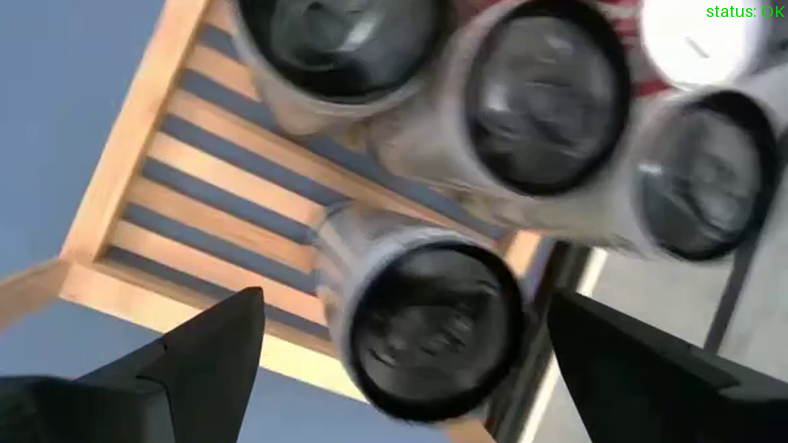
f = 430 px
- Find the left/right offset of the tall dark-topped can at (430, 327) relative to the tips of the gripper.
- 0.6 centimetres to the right
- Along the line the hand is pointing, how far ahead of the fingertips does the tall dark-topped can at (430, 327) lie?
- 0.6 centimetres
